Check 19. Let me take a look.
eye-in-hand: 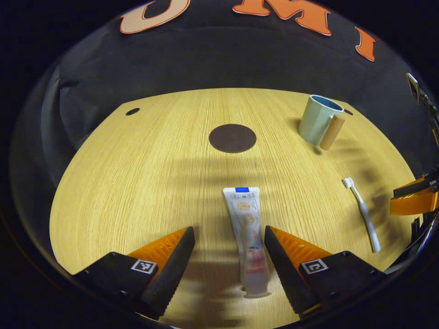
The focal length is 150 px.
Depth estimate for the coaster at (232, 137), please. Measured from the camera, the coaster at (232, 137) is 27.5cm away.
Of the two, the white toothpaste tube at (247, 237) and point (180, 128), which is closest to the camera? Weighing the white toothpaste tube at (247, 237) against point (180, 128) for camera distance, the nearer is the white toothpaste tube at (247, 237).
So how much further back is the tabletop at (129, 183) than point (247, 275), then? Subtracting the depth of point (247, 275) from that of the tabletop at (129, 183) gives 10.8cm.
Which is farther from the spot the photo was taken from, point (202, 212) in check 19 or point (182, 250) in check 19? Measured from the camera, the farther of point (202, 212) in check 19 and point (182, 250) in check 19 is point (202, 212) in check 19.
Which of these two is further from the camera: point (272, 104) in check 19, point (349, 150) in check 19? Measured from the camera, the farther of point (272, 104) in check 19 and point (349, 150) in check 19 is point (272, 104) in check 19.
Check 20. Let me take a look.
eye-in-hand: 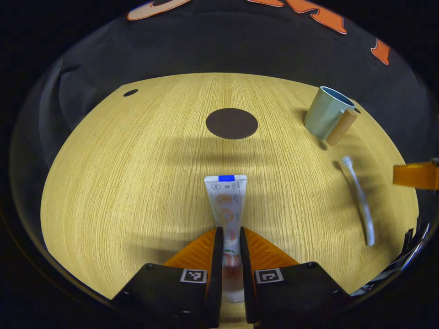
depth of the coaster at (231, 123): The coaster at (231, 123) appears at a camera distance of 25.8cm.
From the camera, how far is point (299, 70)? The z-distance from the camera to point (299, 70) is 37.2cm.
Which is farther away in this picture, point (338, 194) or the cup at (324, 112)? Seen from the camera, of point (338, 194) and the cup at (324, 112) the further one is the cup at (324, 112).
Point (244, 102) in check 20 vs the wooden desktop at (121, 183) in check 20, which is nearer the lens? Of point (244, 102) in check 20 and the wooden desktop at (121, 183) in check 20, the camera is closer to the wooden desktop at (121, 183) in check 20.
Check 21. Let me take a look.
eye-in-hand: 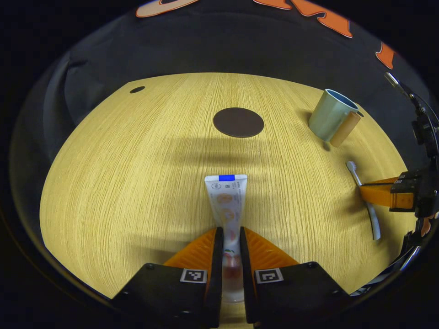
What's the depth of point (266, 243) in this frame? Point (266, 243) appears at a camera distance of 10.2cm.
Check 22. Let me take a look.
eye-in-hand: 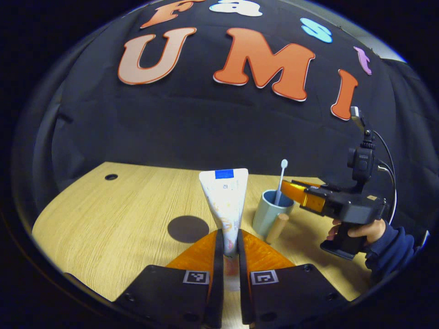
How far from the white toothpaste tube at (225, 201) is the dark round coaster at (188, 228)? The dark round coaster at (188, 228) and the white toothpaste tube at (225, 201) sit about 21.8cm from each other.
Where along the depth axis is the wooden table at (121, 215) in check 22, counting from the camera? Seen from the camera, the wooden table at (121, 215) in check 22 lies at a depth of 27.3cm.
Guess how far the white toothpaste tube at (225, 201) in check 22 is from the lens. Relative to the camera, the white toothpaste tube at (225, 201) in check 22 sits at a depth of 11.9cm.
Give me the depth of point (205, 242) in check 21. The camera is separated from point (205, 242) in check 21 by 10.8cm.
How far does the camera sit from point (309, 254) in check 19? Point (309, 254) in check 19 lies at roughly 8.0cm from the camera.
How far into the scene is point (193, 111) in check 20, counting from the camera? The z-distance from the camera to point (193, 111) in check 20 is 28.1cm.
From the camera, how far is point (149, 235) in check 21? By my estimate, point (149, 235) in check 21 is 14.6cm from the camera.
